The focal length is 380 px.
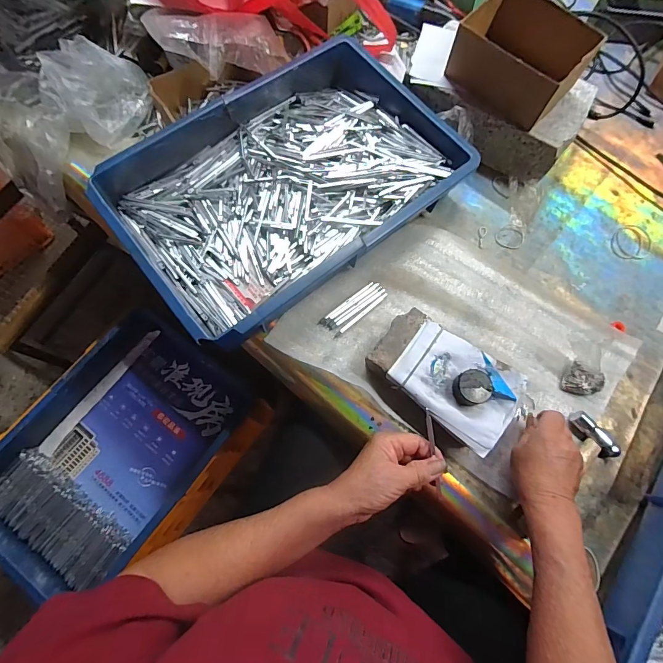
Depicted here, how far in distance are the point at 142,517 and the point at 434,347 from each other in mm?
557

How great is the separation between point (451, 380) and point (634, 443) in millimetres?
237

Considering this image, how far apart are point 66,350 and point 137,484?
54.9 cm

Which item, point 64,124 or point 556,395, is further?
point 64,124

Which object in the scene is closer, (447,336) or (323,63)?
(447,336)

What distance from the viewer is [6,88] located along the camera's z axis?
563mm

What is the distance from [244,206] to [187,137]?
116mm

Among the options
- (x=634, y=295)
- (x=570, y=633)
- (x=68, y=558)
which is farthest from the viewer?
(x=68, y=558)

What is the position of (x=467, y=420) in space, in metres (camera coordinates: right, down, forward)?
(0.151, 0.099, 0.421)

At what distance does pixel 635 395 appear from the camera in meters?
0.48

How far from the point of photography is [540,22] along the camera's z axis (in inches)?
19.06

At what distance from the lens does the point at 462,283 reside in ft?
1.65

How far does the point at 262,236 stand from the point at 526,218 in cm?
38.0

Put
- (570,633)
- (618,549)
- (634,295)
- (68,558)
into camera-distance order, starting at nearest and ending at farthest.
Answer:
(570,633) → (618,549) → (634,295) → (68,558)

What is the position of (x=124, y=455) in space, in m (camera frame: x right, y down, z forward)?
(-0.364, 0.218, 0.666)

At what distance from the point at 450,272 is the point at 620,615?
0.40 m

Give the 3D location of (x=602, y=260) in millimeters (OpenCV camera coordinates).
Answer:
(382, -100, 534)

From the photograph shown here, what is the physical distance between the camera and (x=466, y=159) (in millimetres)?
503

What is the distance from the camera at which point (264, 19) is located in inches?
21.89

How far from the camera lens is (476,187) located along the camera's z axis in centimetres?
56.9

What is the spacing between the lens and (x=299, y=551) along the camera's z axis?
34.5 centimetres

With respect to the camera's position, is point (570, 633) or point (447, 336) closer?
point (570, 633)

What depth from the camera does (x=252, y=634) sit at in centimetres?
25.2
